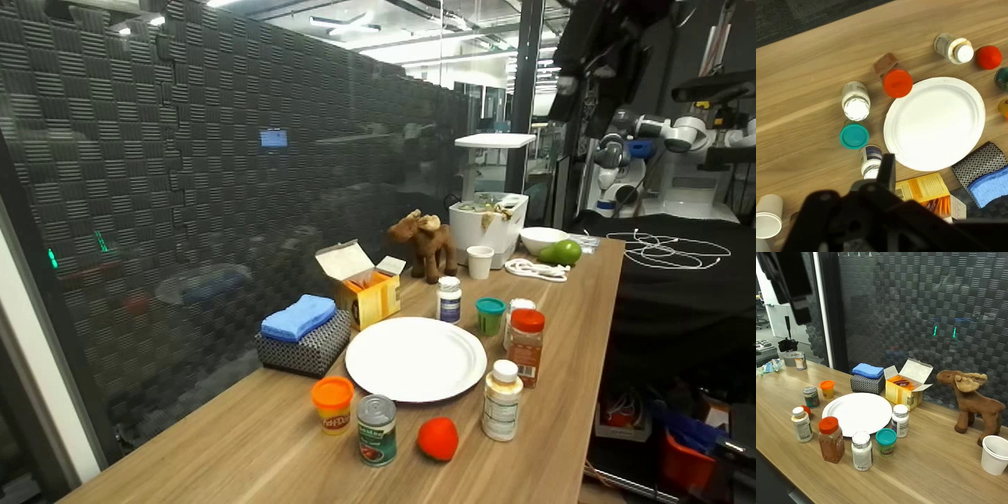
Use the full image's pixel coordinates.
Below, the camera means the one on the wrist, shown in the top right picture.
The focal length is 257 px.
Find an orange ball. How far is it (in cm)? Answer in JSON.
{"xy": [989, 57], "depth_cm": 46.5}
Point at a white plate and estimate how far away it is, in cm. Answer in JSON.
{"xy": [936, 126], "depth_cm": 55.0}
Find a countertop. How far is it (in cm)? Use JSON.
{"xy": [778, 87], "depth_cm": 44.3}
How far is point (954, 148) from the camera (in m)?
0.581
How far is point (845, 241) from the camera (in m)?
0.114
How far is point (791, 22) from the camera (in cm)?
133.1
